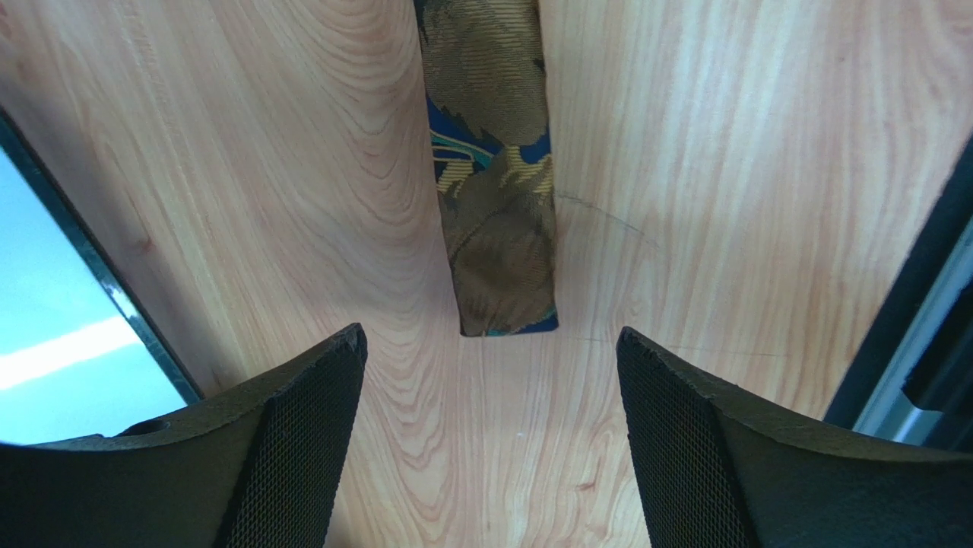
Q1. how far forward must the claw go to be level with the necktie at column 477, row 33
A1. Something like 3.9 centimetres.

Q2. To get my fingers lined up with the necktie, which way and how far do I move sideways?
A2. Around 0.3 centimetres left.

